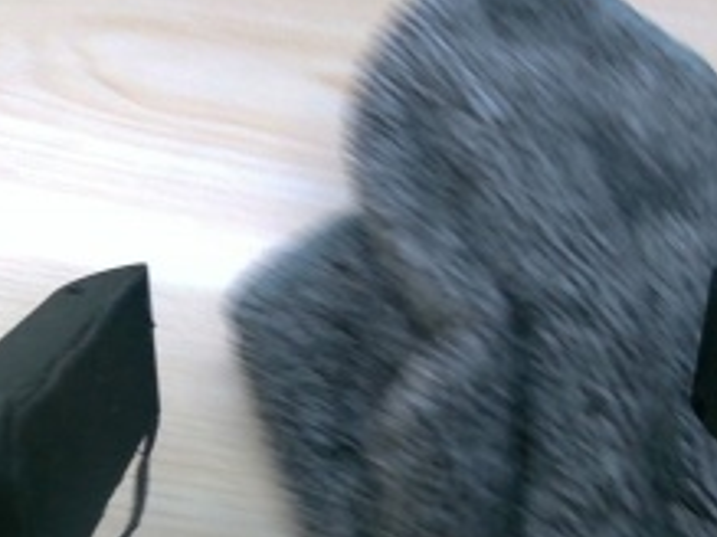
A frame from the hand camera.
(1) Using depth, how far is the grey knitted cloth near (522, 355) from the spot at (37, 253)? No need to be exact. Write numbers in words.
Solution: Eleven centimetres.
(2) Who's closer to the camera, the spot at (207, 73) or the spot at (502, 391)?
Solution: The spot at (502, 391).
(3) Is the spot at (296, 407) farther from the camera than the spot at (99, 145), or is it the other way around?
Solution: The spot at (99, 145).
(4) Estimate how far from the lens the grey knitted cloth near (522, 355) is. No need to be exact. Write numbers in words.
Solution: Fourteen centimetres.
(5) From where this photo was taken, how far away is the spot at (37, 253)? No need to be exact. Write numbers in words.
Solution: Seventeen centimetres.
(6) what's the real distance the spot at (528, 109) to the spot at (207, 73)
No need to be exact. Write numbers in words.
Solution: Nine centimetres.
(7) Quick one: depth of the spot at (535, 335)? No need to be exact. Write numbers in words.
Solution: Fourteen centimetres.
